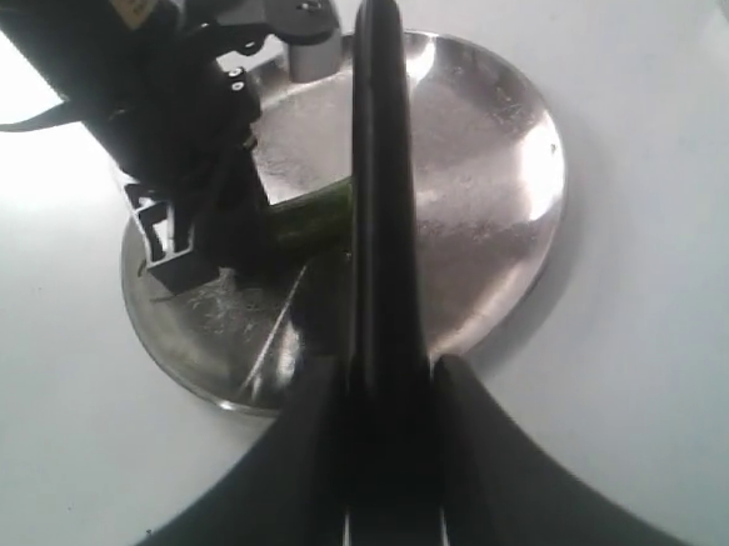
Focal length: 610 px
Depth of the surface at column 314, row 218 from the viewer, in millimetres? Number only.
347
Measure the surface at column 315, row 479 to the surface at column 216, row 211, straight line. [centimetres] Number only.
23
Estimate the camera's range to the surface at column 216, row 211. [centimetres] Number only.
30
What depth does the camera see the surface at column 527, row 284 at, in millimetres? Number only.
310
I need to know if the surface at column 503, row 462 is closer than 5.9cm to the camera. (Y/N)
N.
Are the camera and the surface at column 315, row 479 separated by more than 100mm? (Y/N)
N.
